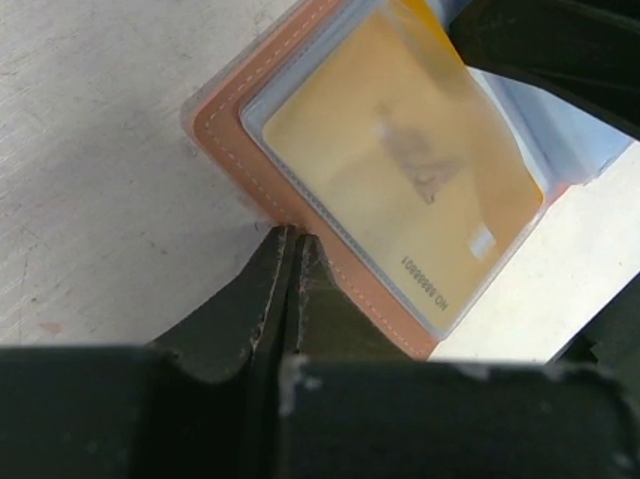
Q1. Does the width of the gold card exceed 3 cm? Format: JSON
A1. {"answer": true}

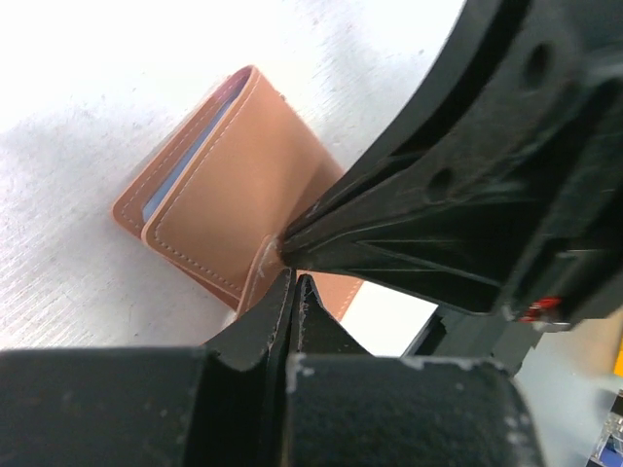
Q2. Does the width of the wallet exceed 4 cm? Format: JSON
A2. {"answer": true}

